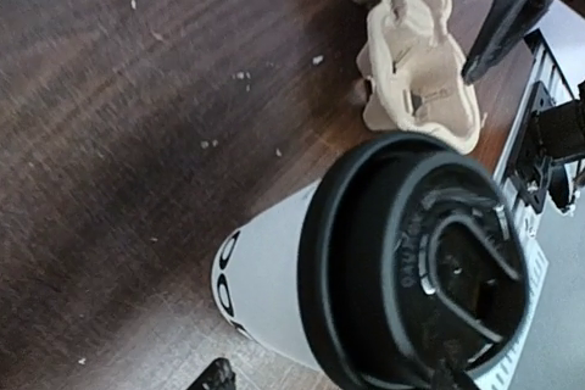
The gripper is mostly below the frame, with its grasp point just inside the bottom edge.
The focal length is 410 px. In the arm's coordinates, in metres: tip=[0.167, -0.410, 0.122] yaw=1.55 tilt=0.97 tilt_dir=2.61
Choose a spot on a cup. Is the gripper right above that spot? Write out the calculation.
Cup: at (388, 266)
Spot straight below the gripper: (334, 380)
Offset right in the picture ≈ 0.004 m
Offset up in the picture ≈ 0.028 m
Picture right, in the arm's axes = (cos(yaw), sin(yaw)) = (cos(1.55), sin(1.55)) = (0.021, 1.000)
Picture up, in the arm's axes = (-sin(yaw), cos(yaw)) = (-1.000, 0.021)
Move = offset right × picture right + offset up × picture up = 0.004 × (0.021, 1.000) + 0.028 × (-1.000, 0.021) = (-0.028, 0.005) m
New position = tip + move = (0.167, -0.410) + (-0.028, 0.005) = (0.139, -0.405) m
Length of the move = √((-0.028)² + 0.005²) = 0.028 m
Lined up (within 0.02 m)? 0.028 ≥ 0.02, so no
